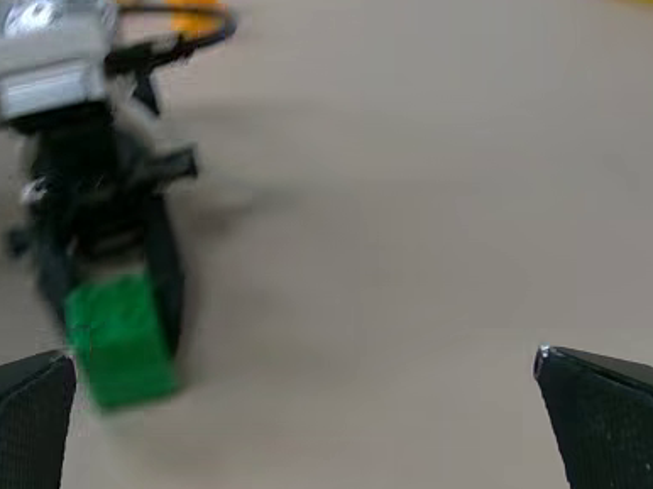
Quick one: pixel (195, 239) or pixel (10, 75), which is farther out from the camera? Pixel (195, 239) is further away.
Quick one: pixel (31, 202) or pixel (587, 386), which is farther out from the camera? Pixel (31, 202) is further away.
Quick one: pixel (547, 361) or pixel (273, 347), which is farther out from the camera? Pixel (273, 347) is further away.
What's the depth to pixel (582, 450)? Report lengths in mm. Depth: 92 millimeters.
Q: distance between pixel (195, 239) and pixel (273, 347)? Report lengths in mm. Estimated: 81 millimeters.
